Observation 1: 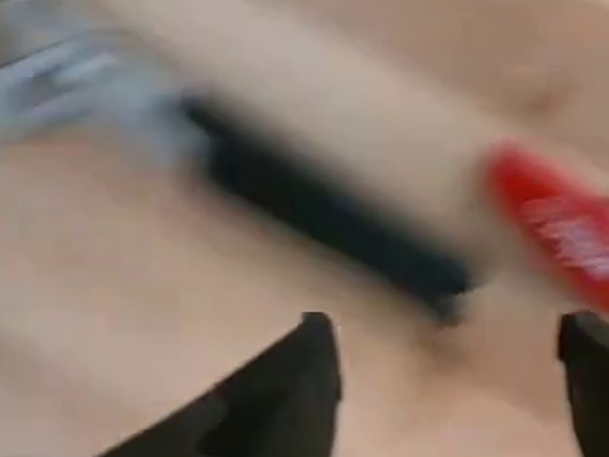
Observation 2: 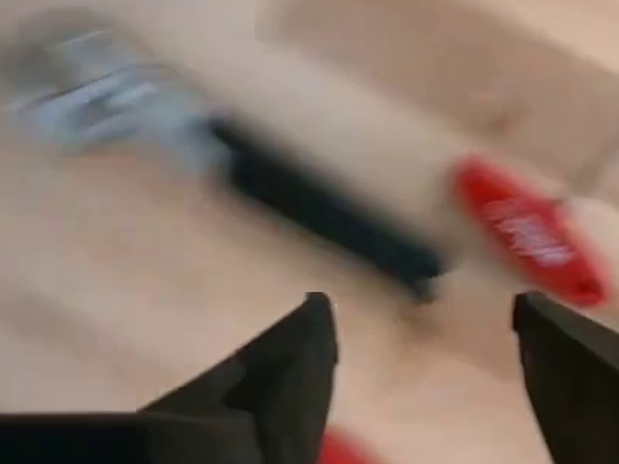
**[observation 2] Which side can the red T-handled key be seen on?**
right

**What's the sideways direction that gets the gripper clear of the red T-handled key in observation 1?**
left

